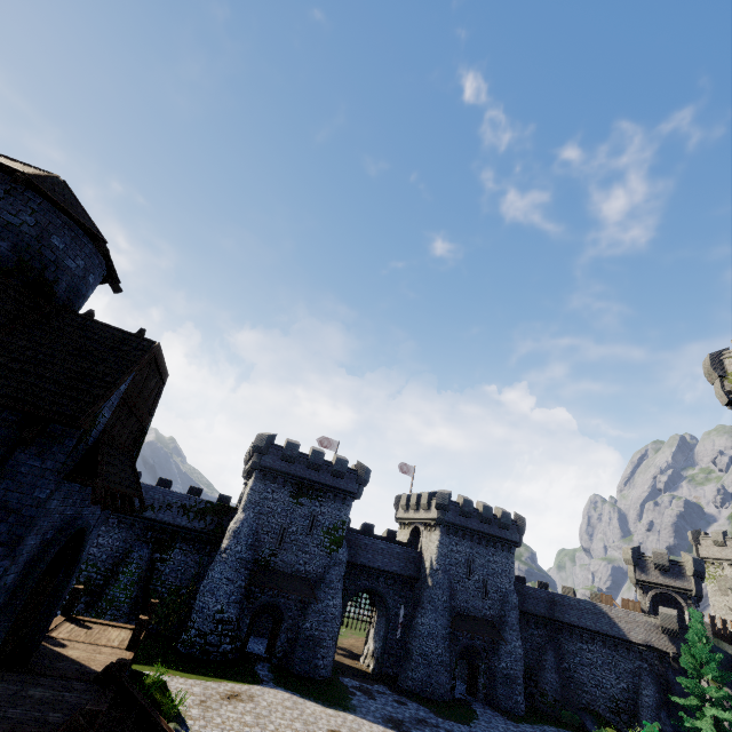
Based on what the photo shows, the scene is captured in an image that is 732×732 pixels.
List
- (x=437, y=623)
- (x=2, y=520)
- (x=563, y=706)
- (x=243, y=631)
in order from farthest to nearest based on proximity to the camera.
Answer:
(x=563, y=706) > (x=437, y=623) > (x=243, y=631) > (x=2, y=520)

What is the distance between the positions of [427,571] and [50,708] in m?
34.6

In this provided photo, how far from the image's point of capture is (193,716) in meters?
18.2

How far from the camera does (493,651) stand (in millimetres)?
35719

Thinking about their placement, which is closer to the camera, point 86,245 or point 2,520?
point 2,520

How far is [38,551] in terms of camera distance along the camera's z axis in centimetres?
859

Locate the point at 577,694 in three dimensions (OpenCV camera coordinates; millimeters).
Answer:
(20990, 32709, 36406)

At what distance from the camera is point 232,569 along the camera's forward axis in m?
29.6

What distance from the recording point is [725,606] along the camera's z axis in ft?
158

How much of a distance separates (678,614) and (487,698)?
24373mm

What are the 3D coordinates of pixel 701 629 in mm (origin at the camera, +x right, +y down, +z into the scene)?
(27931, 21936, 30453)

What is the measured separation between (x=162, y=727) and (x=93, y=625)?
694 cm

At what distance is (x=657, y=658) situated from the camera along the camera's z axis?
3444 cm

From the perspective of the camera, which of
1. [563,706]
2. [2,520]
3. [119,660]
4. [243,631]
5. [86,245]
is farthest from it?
[563,706]

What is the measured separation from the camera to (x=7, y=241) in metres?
10.0

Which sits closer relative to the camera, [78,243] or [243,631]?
[78,243]

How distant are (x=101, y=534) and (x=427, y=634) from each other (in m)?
29.7

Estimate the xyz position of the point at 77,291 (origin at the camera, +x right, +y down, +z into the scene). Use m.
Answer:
(-9.53, -2.47, 12.08)

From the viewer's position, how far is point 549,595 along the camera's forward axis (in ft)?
135

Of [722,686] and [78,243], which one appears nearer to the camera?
[78,243]

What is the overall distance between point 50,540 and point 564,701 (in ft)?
161

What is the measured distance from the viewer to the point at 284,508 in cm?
3334

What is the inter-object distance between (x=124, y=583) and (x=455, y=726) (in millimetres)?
27020
